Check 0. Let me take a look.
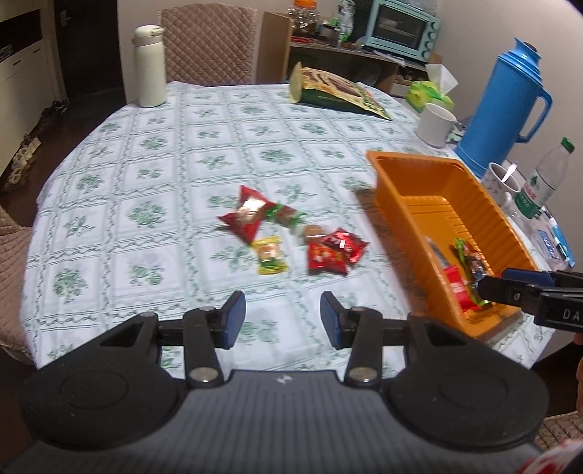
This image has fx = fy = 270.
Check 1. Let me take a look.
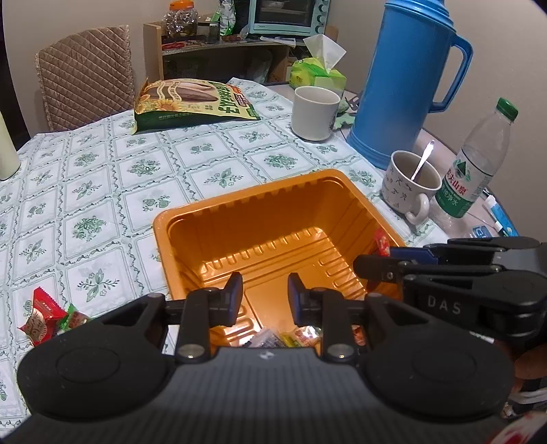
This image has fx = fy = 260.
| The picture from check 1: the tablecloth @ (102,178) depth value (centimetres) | 33.6 |
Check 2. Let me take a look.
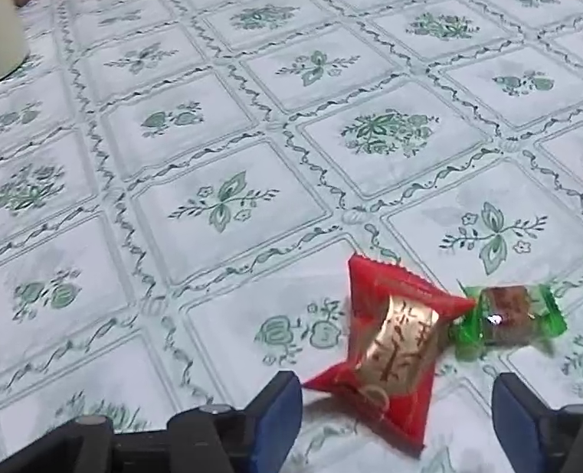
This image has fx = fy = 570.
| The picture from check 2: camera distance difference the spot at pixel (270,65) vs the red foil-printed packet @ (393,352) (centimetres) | 17.9 |
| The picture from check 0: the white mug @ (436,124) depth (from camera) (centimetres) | 50.8 |
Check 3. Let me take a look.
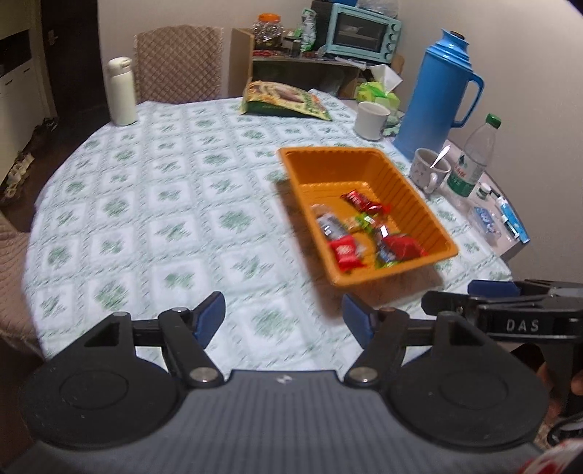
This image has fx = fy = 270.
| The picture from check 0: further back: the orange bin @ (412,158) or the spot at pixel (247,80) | spot at pixel (247,80) |
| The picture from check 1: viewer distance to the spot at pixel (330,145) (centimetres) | 44.3 |
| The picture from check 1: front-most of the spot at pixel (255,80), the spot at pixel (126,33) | spot at pixel (126,33) |
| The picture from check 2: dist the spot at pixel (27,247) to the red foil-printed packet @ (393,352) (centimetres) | 20.4 |
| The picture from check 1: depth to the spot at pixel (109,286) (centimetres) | 22.9 |
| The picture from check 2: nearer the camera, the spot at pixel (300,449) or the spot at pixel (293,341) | spot at pixel (300,449) |
